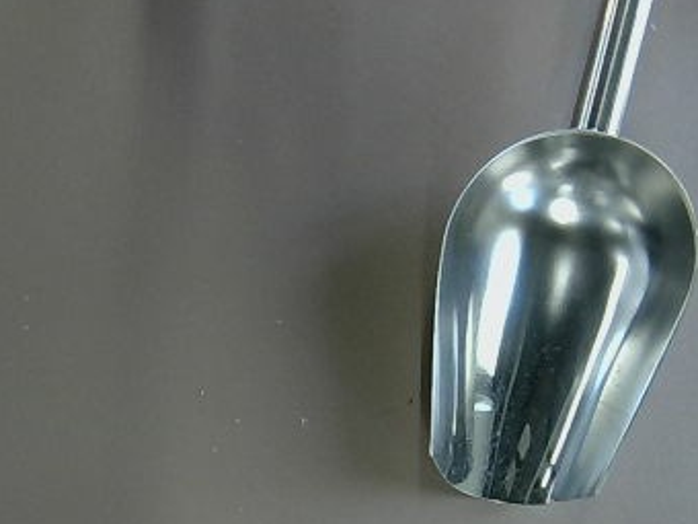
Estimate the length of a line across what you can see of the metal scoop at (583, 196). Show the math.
Real span ≈ 8.3 cm
Edges: (470, 183), (692, 210)
Span in pixels = √((692 - 470)² + (210 - 183)²) = 224 px
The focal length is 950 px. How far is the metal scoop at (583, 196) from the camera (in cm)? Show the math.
Depth = focal length · real span / span in pixels = 950 · 8.3 / 224 = 35.2 cm
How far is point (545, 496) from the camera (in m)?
0.38
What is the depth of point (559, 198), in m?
0.37
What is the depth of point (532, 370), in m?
0.38
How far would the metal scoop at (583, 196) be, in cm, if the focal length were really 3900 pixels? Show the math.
Depth = focal length · real span / span in pixels = 3900 · 8.3 / 224 = 144.5 cm
